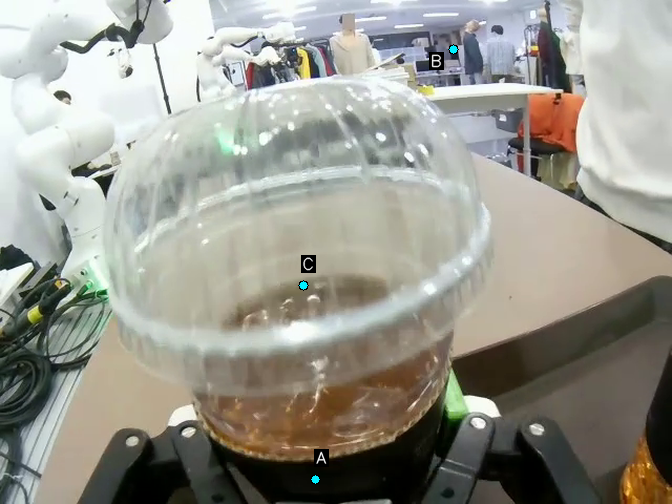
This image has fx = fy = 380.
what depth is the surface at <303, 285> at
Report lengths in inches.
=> ~3.0 in.
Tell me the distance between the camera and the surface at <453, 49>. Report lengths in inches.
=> ~226.2 in.
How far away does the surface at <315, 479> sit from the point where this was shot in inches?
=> ~3.1 in.
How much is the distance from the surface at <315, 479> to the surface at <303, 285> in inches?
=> ~1.8 in.
